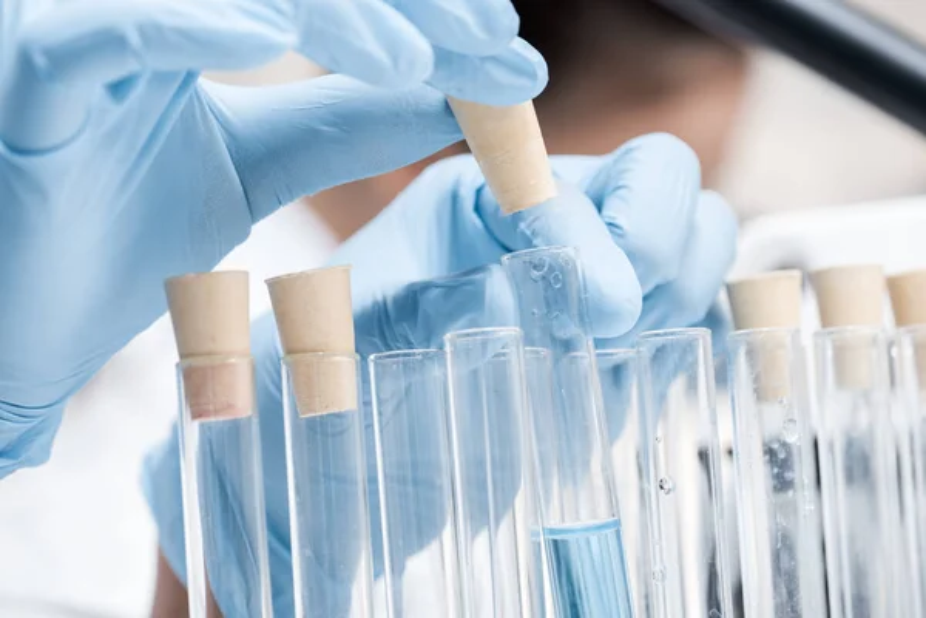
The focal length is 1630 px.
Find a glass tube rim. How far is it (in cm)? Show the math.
Location: (483, 334)
Endpoints: (443, 339), (522, 331)
Apparent size = √((522 − 443)² + (339 − 331)²) = 79 px
Actual size ≈ 1.6 cm
Depth = focal length × actual size / apparent size = 1630 × 1.6 / 79 = 33.0 cm
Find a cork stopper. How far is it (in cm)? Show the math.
Location: (213, 343)
Endpoints: (204, 274), (223, 417)
Apparent size = √((223 − 204)² + (417 − 274)²) = 144 px
Actual size ≈ 2.8 cm
Depth = focal length × actual size / apparent size = 1630 × 2.8 / 144 = 31.7 cm
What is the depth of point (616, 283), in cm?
38.5
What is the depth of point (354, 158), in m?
0.397
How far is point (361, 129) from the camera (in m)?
0.393
